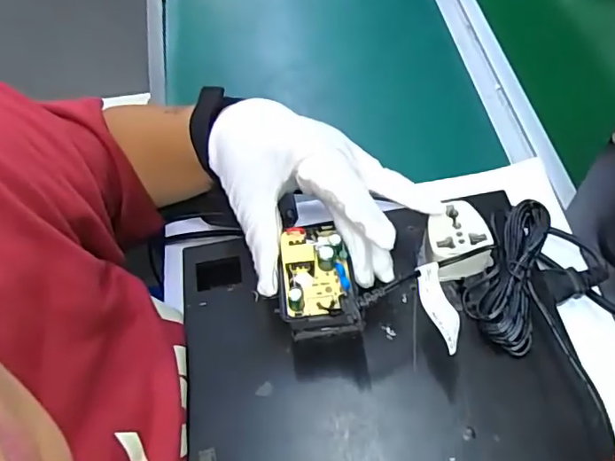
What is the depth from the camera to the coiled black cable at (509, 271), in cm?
32.3
